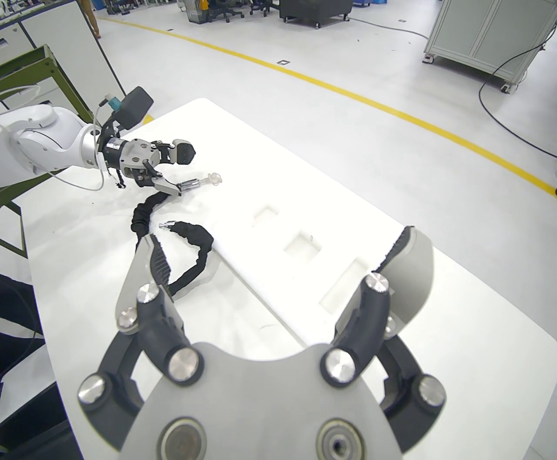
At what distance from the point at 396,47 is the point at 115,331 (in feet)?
11.834

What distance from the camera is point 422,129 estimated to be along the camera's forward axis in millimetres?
1457

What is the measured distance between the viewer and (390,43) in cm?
245.1

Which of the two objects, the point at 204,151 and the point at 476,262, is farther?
the point at 476,262

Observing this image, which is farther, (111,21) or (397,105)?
(111,21)

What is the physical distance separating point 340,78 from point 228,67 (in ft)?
4.231

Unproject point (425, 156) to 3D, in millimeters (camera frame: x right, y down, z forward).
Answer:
(1022, -445, 1298)

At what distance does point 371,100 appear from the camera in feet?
5.657

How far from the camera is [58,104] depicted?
1418 millimetres

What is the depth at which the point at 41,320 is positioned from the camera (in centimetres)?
35.3

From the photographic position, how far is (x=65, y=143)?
333 mm

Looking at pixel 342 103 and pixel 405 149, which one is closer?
pixel 405 149

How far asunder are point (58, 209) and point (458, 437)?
2.806ft

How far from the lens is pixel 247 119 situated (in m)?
1.709

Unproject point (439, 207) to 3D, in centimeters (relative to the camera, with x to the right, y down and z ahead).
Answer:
(92.1, -9.4, 107.4)

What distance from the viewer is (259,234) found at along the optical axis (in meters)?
0.391

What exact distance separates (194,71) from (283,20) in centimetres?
233.2
